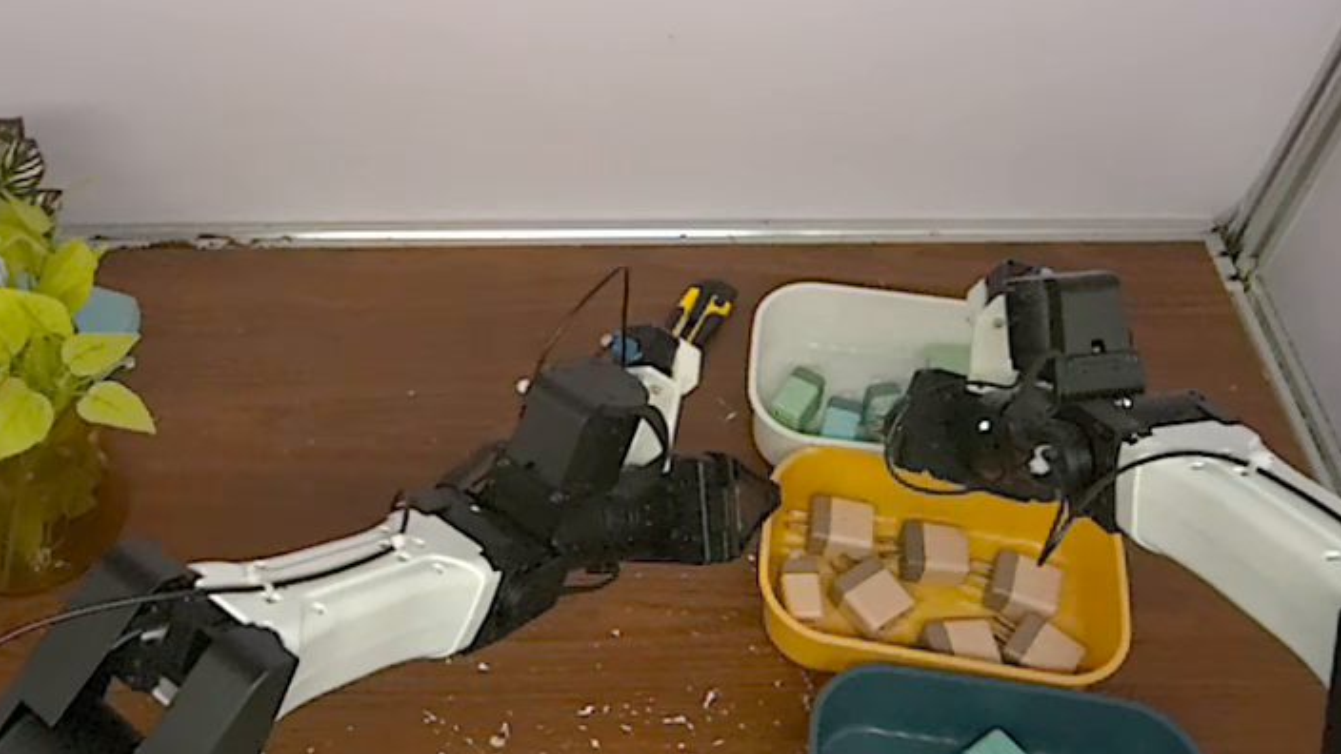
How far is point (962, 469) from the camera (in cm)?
87.3
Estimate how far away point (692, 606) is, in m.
0.99
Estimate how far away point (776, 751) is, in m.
0.93
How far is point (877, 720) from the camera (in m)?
0.93
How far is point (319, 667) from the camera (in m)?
0.58
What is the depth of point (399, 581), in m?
0.63
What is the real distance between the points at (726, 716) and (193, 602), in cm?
49.9
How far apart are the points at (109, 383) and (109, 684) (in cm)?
29.1
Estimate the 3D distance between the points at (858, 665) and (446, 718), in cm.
27.9
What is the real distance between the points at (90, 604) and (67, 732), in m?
0.05
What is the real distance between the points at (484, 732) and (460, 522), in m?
0.28
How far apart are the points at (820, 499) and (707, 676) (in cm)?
15.9
